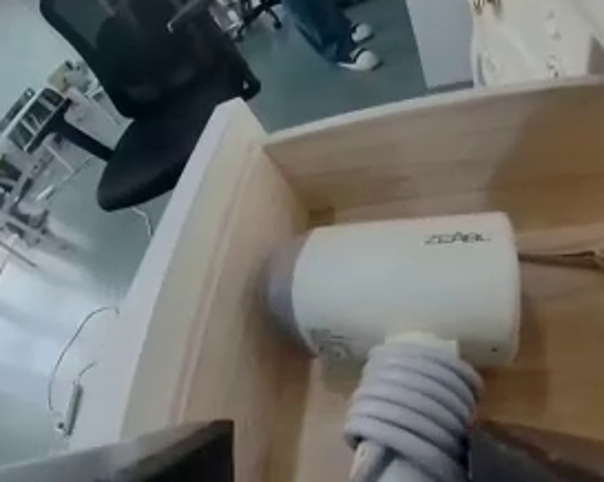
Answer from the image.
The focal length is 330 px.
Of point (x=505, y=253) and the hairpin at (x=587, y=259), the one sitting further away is the hairpin at (x=587, y=259).
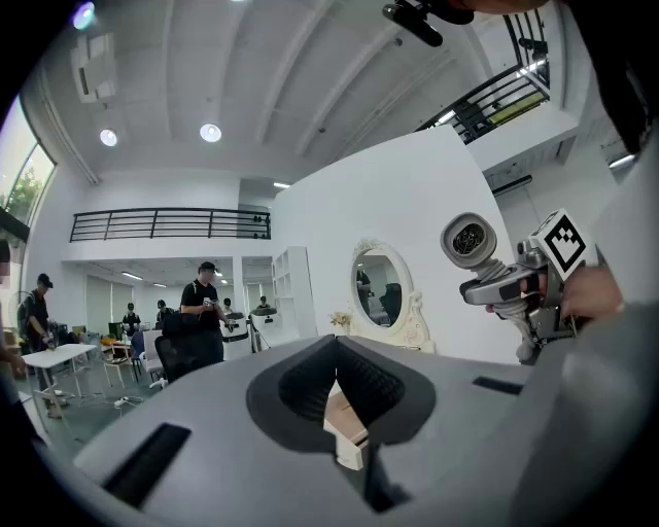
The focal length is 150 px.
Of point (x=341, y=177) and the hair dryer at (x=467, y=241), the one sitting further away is point (x=341, y=177).
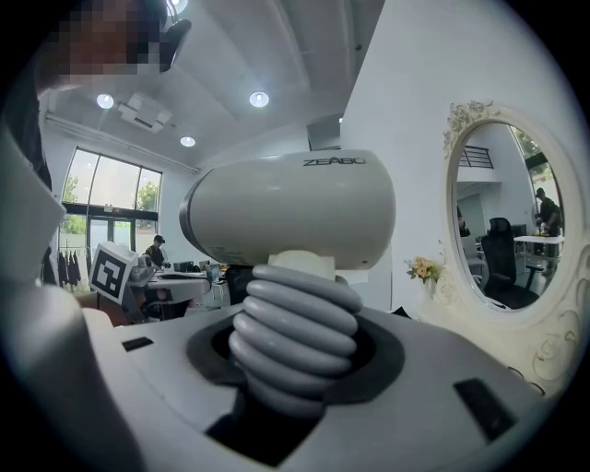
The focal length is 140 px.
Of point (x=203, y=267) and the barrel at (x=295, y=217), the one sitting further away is point (x=203, y=267).
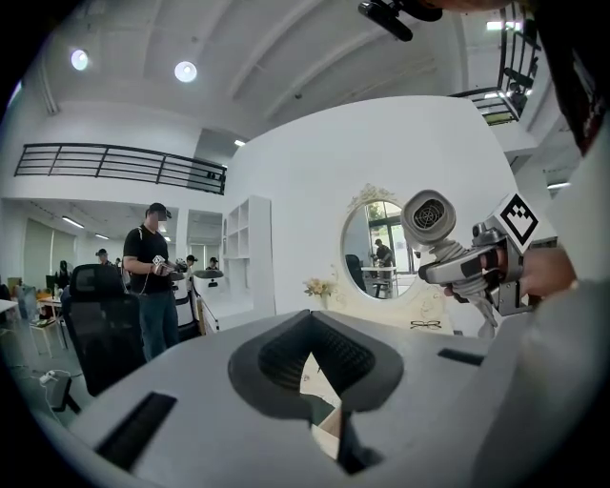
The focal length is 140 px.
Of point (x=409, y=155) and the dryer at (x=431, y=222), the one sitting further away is point (x=409, y=155).
